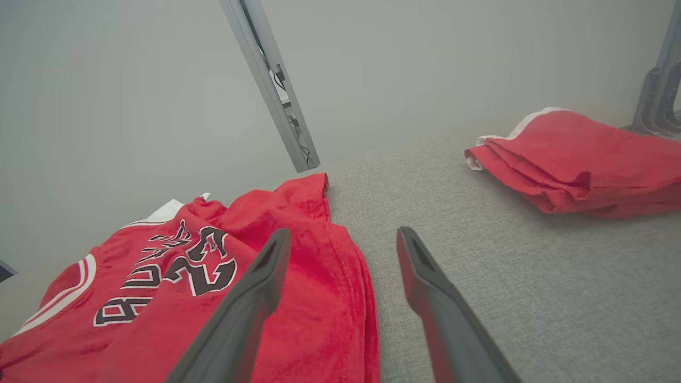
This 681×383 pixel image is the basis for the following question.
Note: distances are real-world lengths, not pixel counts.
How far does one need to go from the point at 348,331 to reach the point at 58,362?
0.801 ft

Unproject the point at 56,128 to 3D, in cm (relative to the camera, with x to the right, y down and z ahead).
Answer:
(-66.5, -19.8, 58.5)

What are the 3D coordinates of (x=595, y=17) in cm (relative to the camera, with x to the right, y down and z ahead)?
(59.3, -45.3, 56.6)

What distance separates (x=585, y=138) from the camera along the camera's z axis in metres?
0.230

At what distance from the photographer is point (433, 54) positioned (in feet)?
1.966

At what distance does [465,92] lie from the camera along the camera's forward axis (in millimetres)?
652

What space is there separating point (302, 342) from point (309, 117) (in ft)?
1.957

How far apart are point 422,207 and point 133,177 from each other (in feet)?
2.468

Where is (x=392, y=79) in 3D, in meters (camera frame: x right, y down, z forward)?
(0.125, -0.319, 0.624)

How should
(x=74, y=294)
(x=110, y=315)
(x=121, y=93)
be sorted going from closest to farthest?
(x=110, y=315), (x=74, y=294), (x=121, y=93)

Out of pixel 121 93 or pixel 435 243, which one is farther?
pixel 121 93

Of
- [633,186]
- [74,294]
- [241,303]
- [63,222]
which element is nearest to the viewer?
[241,303]

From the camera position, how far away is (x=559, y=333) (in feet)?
0.441

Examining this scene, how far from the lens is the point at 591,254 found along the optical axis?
165 millimetres

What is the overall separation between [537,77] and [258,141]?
0.720 meters

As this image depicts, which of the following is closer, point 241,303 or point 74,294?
point 241,303

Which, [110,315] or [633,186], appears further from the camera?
[110,315]

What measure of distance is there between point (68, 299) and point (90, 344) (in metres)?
0.101

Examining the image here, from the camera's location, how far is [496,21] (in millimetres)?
567

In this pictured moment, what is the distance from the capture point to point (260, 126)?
25.62 inches

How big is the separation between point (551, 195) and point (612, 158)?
0.275 ft

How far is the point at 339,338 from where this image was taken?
161mm

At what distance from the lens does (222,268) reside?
0.774ft
